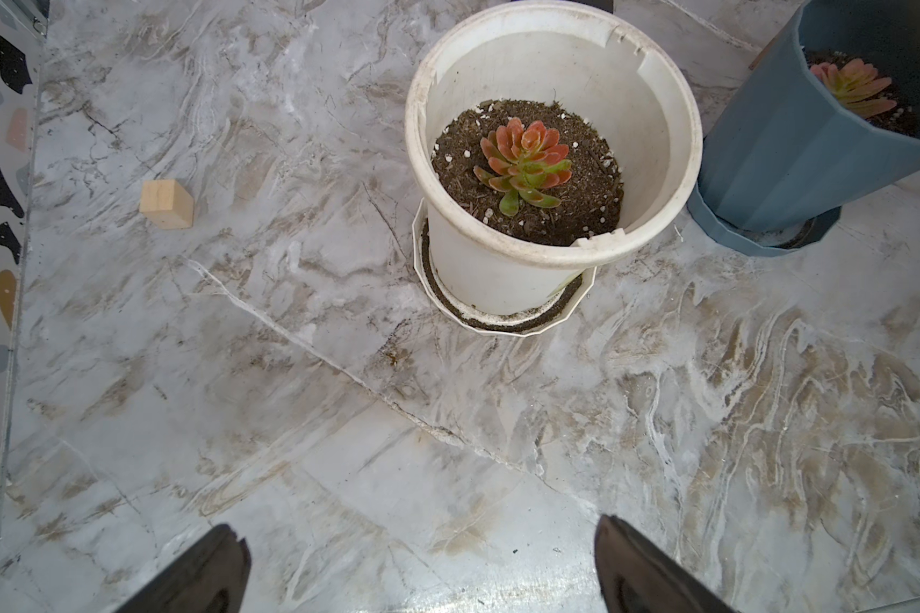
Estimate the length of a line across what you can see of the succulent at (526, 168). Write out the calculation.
True size ~ 6.2 cm
Edge pixels: (499, 126), (552, 207)
Size in pixels = sqrt((552 - 499)**2 + (207 - 126)**2) = 97 px
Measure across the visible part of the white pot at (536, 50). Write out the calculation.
True size ~ 16.9 cm
Edge pixels: (427, 206), (672, 62)
Size in pixels = sqrt((672 - 427)**2 + (206 - 62)**2) = 284 px
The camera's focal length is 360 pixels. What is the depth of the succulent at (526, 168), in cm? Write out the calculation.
Depth = focal length * true size / size in pixels = 360 * 6.2 / 97 = 23.0 cm
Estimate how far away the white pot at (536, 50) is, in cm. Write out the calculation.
Depth = focal length * true size / size in pixels = 360 * 16.9 / 284 = 21.4 cm
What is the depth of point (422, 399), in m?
0.306
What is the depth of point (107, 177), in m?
0.358
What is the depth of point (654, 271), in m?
0.333
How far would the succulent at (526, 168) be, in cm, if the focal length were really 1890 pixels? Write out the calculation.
Depth = focal length * true size / size in pixels = 1890 * 6.2 / 97 = 120.8 cm
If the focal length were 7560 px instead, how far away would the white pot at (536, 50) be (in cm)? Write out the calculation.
Depth = focal length * true size / size in pixels = 7560 * 16.9 / 284 = 449.9 cm
